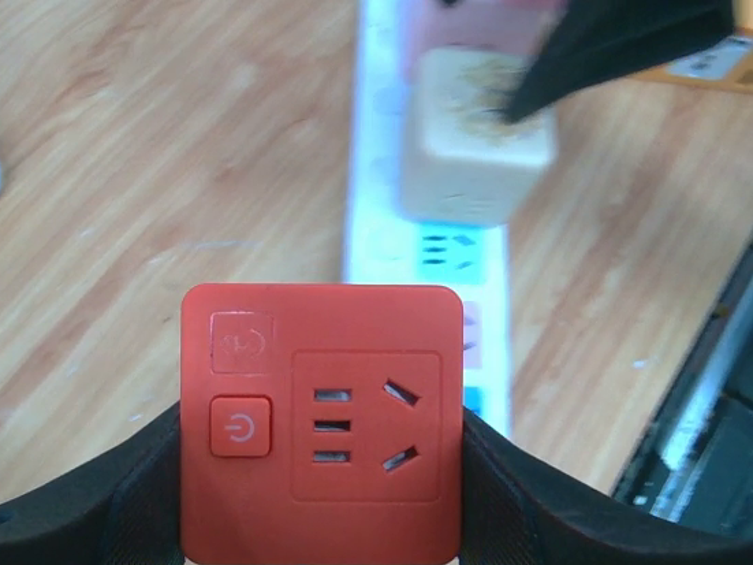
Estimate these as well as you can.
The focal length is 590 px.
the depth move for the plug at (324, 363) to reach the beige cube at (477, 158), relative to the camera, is farther
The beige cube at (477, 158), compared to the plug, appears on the right side in the image.
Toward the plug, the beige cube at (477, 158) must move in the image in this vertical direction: down.
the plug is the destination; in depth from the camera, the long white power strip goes closer
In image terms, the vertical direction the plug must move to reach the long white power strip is up.
